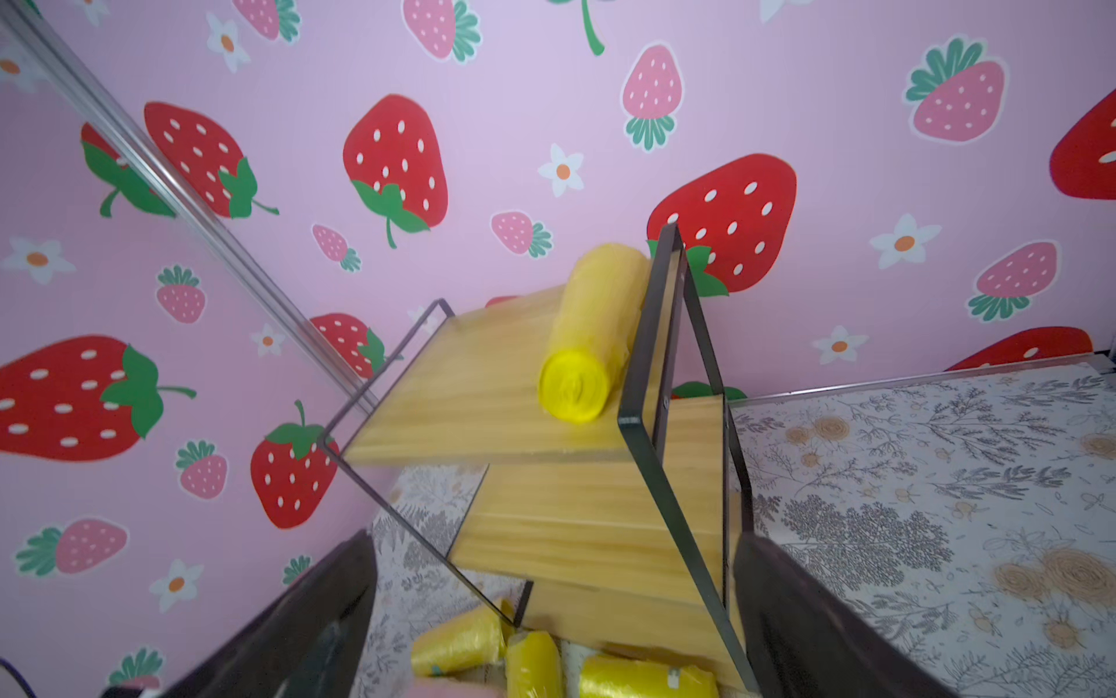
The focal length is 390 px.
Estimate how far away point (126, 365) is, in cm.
59.8
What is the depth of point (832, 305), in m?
0.521
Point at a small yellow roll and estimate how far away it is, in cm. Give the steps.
Position in the image: (467, 643)
Edge pixels: (412, 668), (507, 625)
Size in pixels = sqrt((507 - 412)^2 + (668 - 625)^2) = 104 px
Actual size: about 13.7 cm
Depth = focal length * actual size / size in pixels = 390 * 13.7 / 104 = 51.4 cm
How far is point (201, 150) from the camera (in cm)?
64.7
